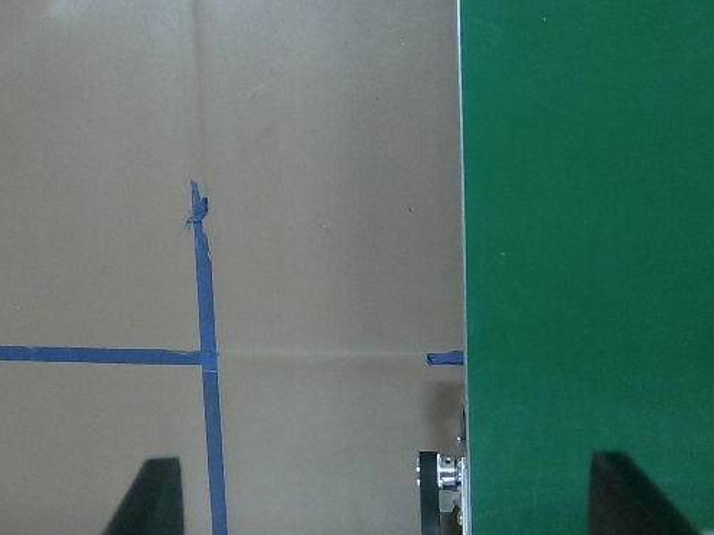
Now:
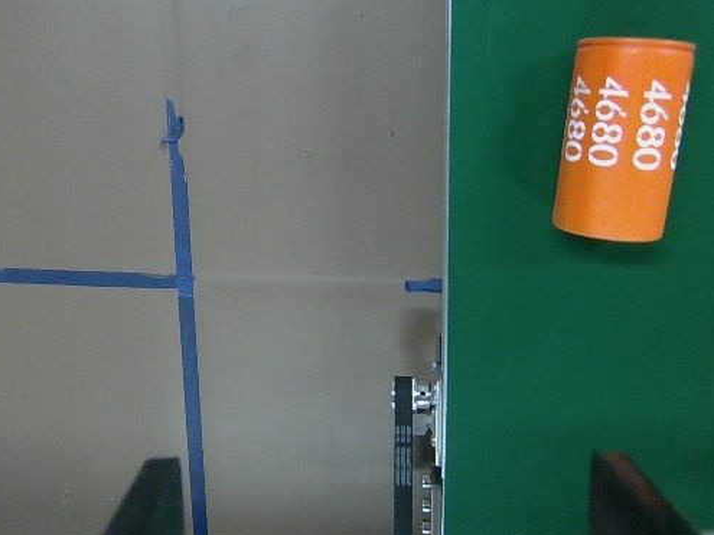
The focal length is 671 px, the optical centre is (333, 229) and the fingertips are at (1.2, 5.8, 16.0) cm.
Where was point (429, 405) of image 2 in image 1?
[454, 482]
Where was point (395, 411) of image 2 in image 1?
[421, 488]
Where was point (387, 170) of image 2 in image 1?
[405, 245]
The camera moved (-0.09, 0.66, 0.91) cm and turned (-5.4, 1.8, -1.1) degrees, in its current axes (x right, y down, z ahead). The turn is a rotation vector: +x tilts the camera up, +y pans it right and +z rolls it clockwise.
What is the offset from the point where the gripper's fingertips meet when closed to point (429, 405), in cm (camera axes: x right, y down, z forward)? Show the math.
Match in image 1: (454, 482)
Lens distortion: small
Corrected for the turn = (454, 482) rotated by (5.4, -1.8, 1.1) degrees = (425, 413)
Disparity in y = 413 − 405 = 8 px, too small to triangulate
Estimated depth ≈ 36.2 cm
Right of the camera = (x − centre x) × depth / focal length = (429 − 333) × 36.2 / 671 = 5.2 cm
Down from the camera = (y − centre y) × depth / focal length = (405 − 229) × 36.2 / 671 = 9.5 cm
Offset = (right, down, depth) − fingertips = (5.2, 9.5, 36.2) − (1.2, 5.8, 16.0) = (4.0, 3.7, 20.2) cm
Between the fingers? no
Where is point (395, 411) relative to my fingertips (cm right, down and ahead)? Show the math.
Match in image 1: (421, 488)
Lens distortion: small
Corrected for the turn = (421, 488) rotated by (5.4, -1.8, 1.1) degrees = (393, 418)
Disparity in y = 418 − 411 = 7 px, too small to triangulate
Estimated depth ≈ 37.2 cm
Right of the camera = (x − centre x) × depth / focal length = (395 − 333) × 37.2 / 671 = 3.4 cm
Down from the camera = (y − centre y) × depth / focal length = (411 − 229) × 37.2 / 671 = 10.1 cm
Offset = (right, down, depth) − fingertips = (3.4, 10.1, 37.2) − (1.2, 5.8, 16.0) = (2.2, 4.3, 21.2) cm
Between the fingers? no
